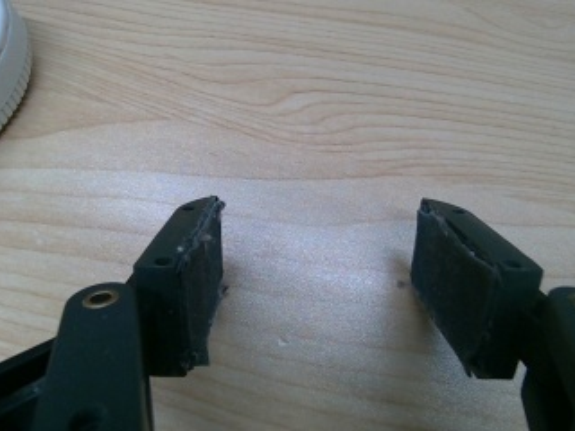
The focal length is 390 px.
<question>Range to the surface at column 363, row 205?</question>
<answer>11.8 cm.</answer>
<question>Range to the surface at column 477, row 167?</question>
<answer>12.6 cm.</answer>
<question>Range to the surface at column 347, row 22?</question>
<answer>16.2 cm.</answer>
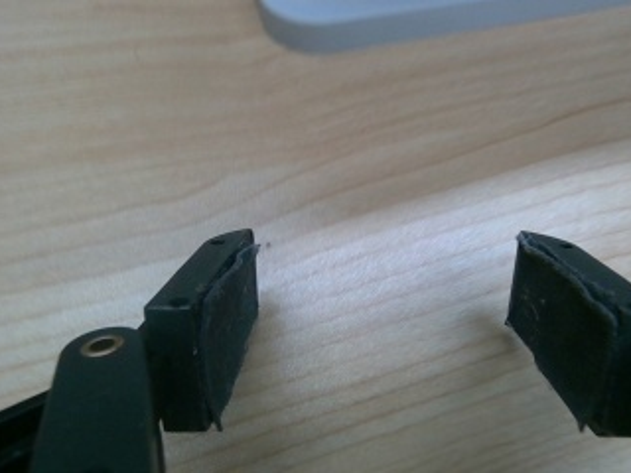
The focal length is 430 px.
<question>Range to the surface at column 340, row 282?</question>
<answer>11.4 cm.</answer>
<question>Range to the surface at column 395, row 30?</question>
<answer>15.5 cm.</answer>
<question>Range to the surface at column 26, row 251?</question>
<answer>12.1 cm.</answer>
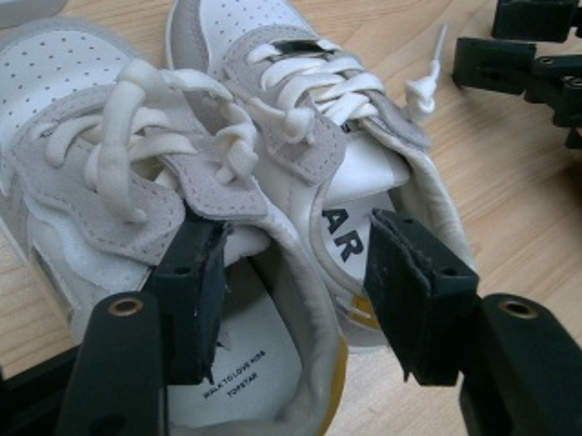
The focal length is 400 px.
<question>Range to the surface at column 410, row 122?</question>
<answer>13.0 cm.</answer>
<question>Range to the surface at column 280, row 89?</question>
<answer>10.5 cm.</answer>
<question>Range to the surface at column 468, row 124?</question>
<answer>22.9 cm.</answer>
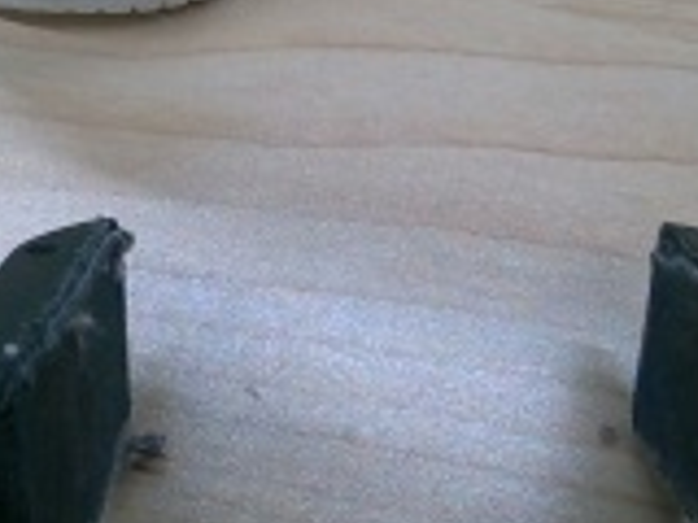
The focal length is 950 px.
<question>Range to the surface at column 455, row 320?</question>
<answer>11.2 cm.</answer>
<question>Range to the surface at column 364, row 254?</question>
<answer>11.6 cm.</answer>
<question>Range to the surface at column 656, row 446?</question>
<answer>9.7 cm.</answer>
